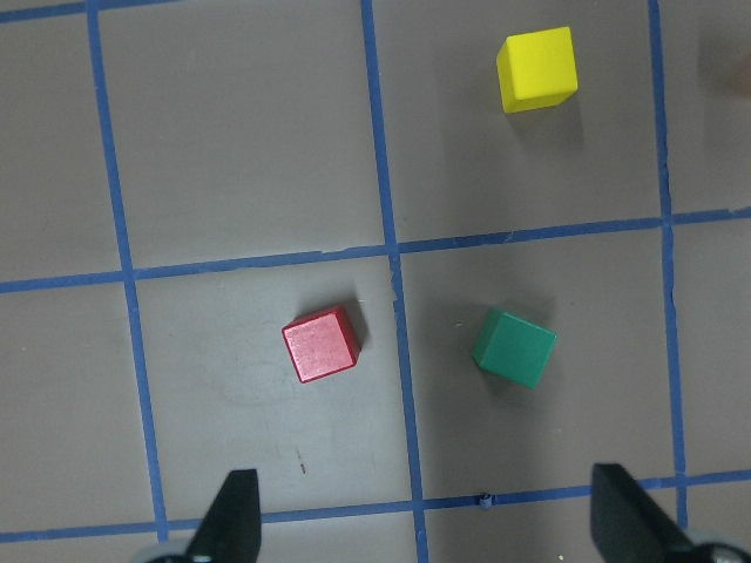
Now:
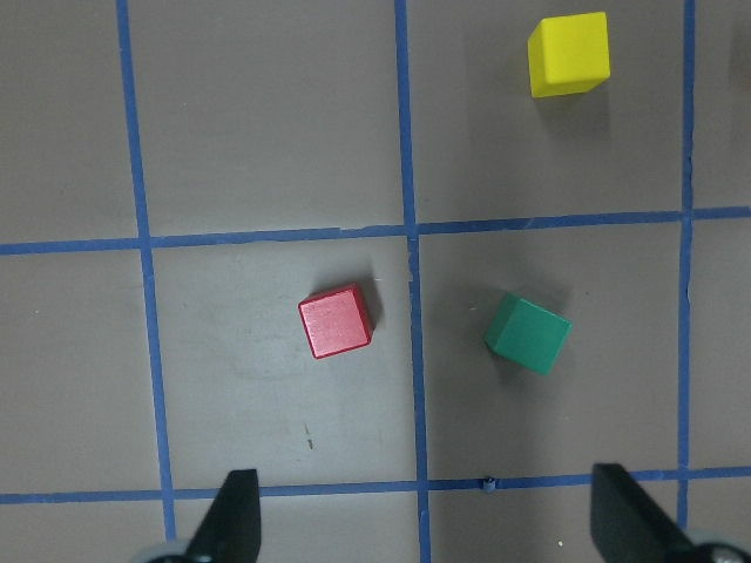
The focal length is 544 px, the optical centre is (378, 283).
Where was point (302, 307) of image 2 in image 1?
[286, 332]
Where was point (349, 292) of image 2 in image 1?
[332, 315]
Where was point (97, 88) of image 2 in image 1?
[76, 125]
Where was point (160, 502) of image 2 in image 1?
[154, 534]
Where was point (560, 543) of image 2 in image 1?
[561, 557]
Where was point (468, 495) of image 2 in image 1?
[464, 513]
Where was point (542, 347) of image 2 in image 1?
[528, 361]
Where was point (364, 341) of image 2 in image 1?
[350, 363]
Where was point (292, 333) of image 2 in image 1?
[279, 358]
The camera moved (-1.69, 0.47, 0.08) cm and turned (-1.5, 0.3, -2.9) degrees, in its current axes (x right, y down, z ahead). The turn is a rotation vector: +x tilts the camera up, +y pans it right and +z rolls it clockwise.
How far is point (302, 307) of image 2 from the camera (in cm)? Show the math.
Same point in image 1: (286, 332)
Lens distortion: small
Corrected for the turn = (286, 332) rotated by (1.5, -0.3, 2.9) degrees = (281, 313)
Disparity in x = 281 - 302 = -21 px
Pixels from centre = 281 - 378 = -97 px
Depth = (focal length · move right - pixels from centre · move ahead) / disparity = (544 · (-1.69) - (-97) · 0.08) / (-21) = (-919.36 - (-7.76)) / (-21) = -911.6 / (-21) = 43.4 cm
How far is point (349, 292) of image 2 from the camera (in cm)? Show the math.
Same point in image 1: (332, 315)
Lens distortion: small
Corrected for the turn = (332, 315) rotated by (1.5, -0.3, 2.9) degrees = (328, 298)
Disparity in x = 328 - 349 = -21 px
Pixels from centre = 328 - 378 = -50 px
Depth = (focal length · move right - pixels from centre · move ahead) / disparity = (544 · (-1.69) - (-50) · 0.08) / (-21) = (-919.36 - (-4)) / (-21) = -915.36 / (-21) = 43.6 cm
